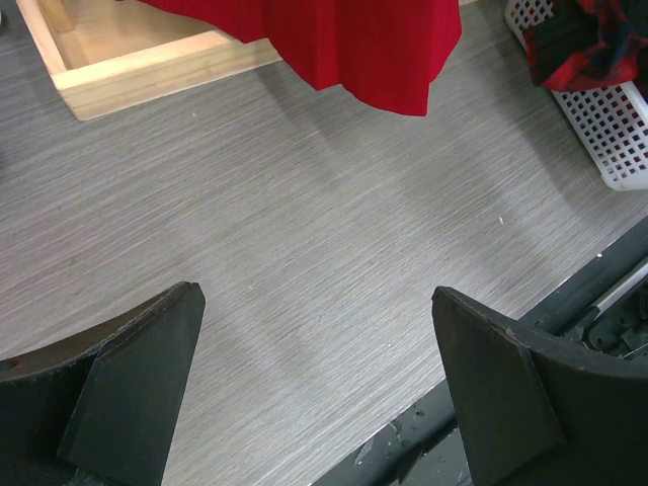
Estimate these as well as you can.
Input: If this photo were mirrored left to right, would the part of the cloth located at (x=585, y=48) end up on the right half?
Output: No
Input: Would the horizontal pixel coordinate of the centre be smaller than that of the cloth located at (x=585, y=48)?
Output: Yes
